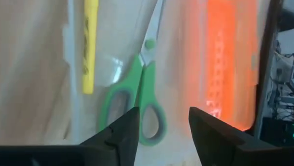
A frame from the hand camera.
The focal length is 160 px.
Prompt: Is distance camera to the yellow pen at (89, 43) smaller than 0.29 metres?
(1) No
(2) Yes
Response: (2)

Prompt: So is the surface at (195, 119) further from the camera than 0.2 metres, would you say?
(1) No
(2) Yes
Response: (1)

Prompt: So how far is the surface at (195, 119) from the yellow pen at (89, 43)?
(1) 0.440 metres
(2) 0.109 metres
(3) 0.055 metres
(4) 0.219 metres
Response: (2)

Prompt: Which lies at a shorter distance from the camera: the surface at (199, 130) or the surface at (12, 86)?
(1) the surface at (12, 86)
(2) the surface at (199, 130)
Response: (2)

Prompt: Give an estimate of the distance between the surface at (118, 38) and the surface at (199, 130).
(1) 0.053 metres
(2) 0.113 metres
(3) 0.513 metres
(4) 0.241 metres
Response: (2)

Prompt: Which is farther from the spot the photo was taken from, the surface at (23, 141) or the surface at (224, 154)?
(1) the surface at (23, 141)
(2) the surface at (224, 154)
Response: (1)

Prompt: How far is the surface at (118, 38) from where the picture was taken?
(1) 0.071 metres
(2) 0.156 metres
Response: (2)

